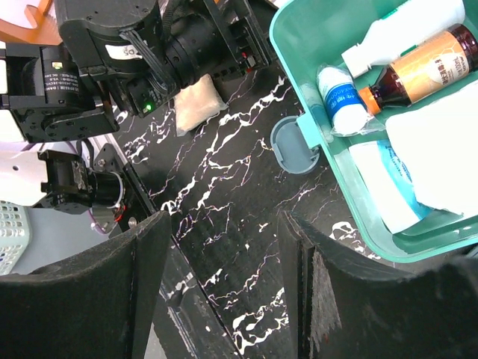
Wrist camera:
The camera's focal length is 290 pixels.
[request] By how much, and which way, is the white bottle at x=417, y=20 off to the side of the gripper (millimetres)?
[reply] right by 168 mm
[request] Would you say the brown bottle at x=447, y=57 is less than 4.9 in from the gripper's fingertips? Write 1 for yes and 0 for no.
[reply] 0
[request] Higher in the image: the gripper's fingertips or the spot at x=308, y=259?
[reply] the gripper's fingertips
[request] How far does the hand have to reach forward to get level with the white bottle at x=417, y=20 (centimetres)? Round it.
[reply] 19 cm
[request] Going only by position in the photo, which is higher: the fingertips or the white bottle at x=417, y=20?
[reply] the white bottle at x=417, y=20
